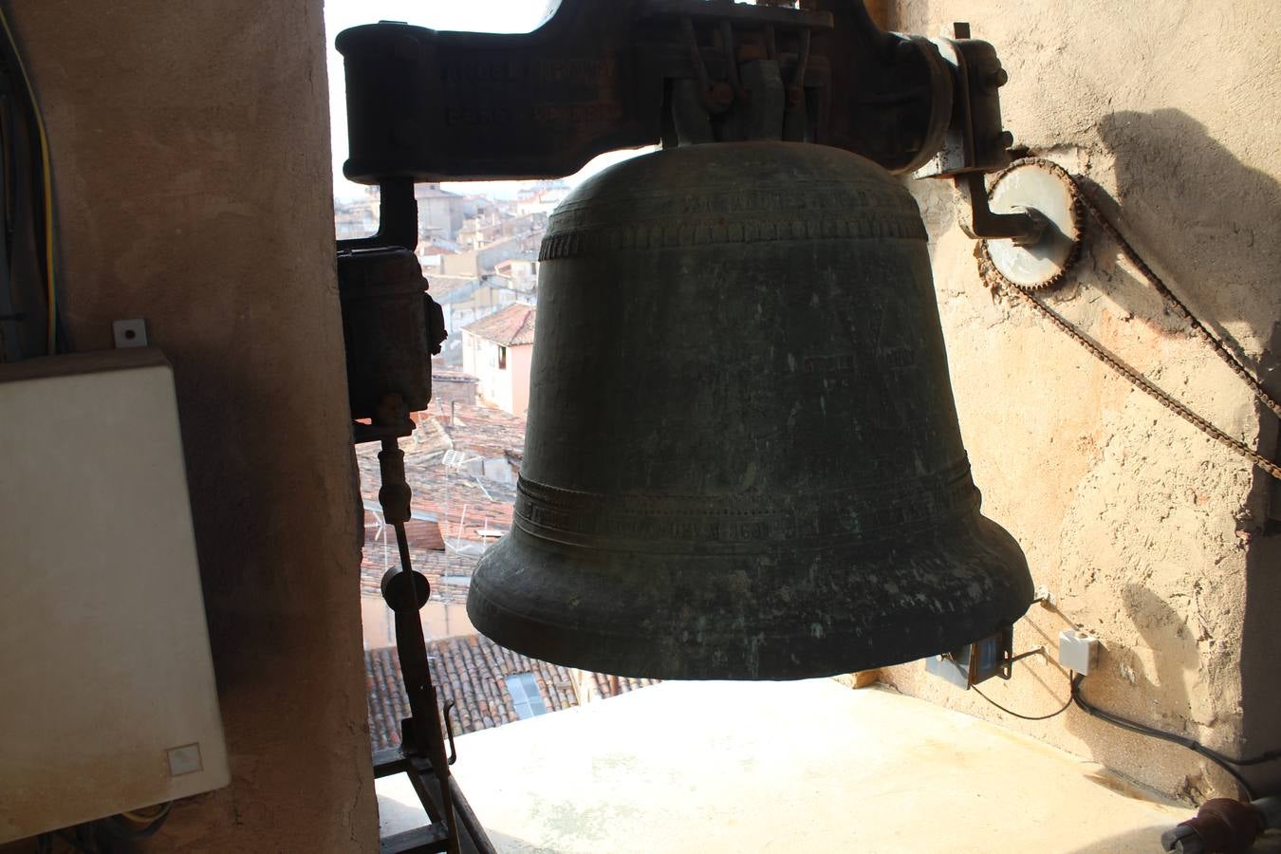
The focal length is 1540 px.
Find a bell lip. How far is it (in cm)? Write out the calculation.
Pixel: (725, 656)
Edge pixels: (472, 621), (1029, 605)
Size in the image = √((1029 - 472)² + (621 - 605)²) = 557 px
Actual size ≈ 92.4 cm
Distance from the camera = focal length · actual size / size in the image = 1540 · 92.4 / 557 = 255.5 cm
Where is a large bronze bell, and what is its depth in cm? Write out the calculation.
Pixel: (745, 431)
Edge pixels: (725, 146), (760, 677)
Size in the image = √((760 - 725)² + (677 - 146)²) = 532 px
Actual size ≈ 89.5 cm
Distance from the camera = focal length · actual size / size in the image = 1540 · 89.5 / 532 = 259.1 cm
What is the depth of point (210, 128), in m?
2.48
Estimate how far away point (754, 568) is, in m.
2.55
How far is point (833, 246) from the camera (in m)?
2.61
